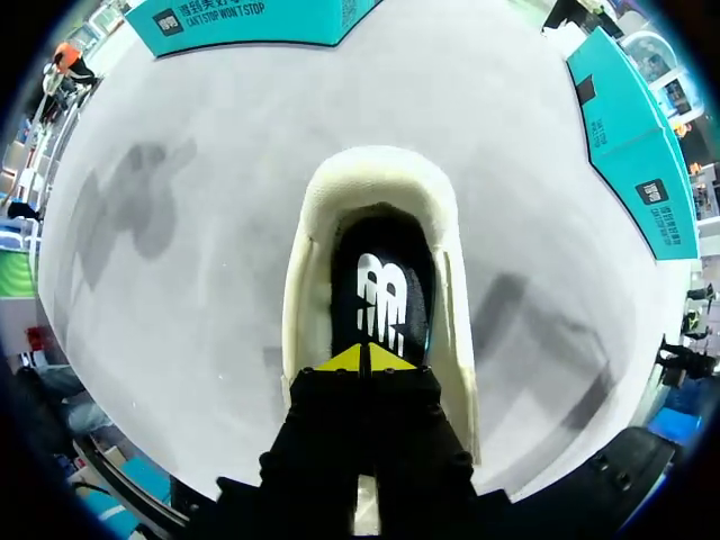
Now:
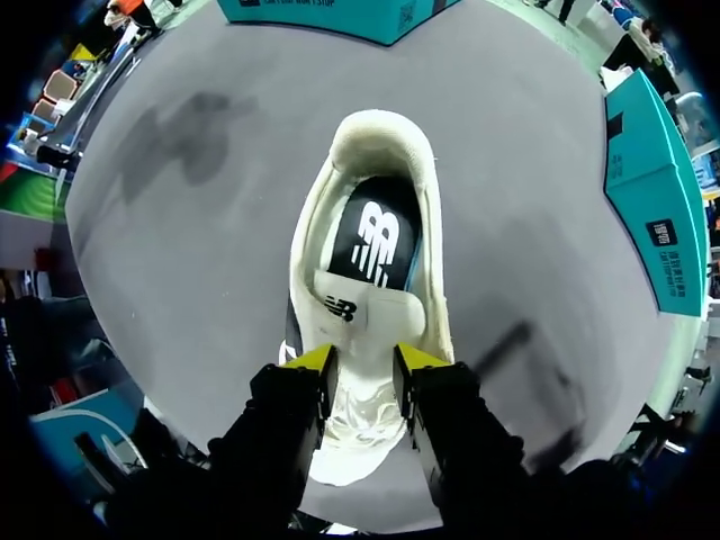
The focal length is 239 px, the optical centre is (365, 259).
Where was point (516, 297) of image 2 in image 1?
[527, 299]
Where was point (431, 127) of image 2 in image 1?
[401, 133]
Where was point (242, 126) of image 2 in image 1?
[186, 177]
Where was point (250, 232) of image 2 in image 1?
[225, 302]
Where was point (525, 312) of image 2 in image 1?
[538, 310]
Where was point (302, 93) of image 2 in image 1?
[244, 123]
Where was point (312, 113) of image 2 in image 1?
[260, 144]
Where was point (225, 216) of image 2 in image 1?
[193, 288]
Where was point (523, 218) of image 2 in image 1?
[519, 214]
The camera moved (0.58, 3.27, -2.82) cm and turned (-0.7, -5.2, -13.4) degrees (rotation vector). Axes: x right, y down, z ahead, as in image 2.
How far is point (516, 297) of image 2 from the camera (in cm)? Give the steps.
Same point in image 1: (527, 299)
Lens distortion: too large to triangulate
Depth ≈ 19.5 cm
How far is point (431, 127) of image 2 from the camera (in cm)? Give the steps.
Same point in image 1: (401, 133)
Lens distortion: too large to triangulate
Depth ≈ 20.6 cm
